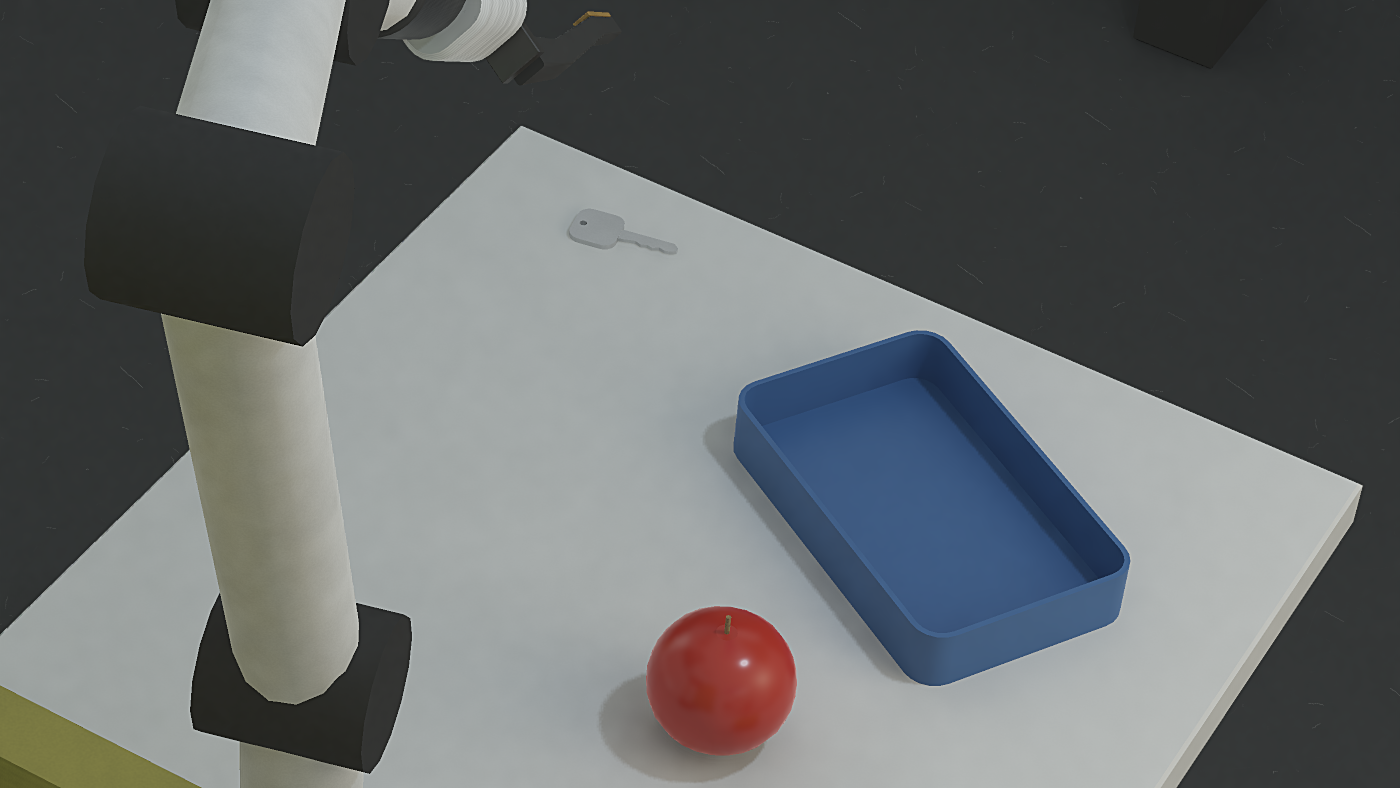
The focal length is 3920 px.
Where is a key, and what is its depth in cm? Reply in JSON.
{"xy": [611, 232], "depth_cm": 210.8}
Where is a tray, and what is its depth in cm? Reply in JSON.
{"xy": [930, 507], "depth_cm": 197.0}
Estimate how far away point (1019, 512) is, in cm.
197.2
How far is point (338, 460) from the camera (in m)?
1.97
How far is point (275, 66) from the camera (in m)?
1.40
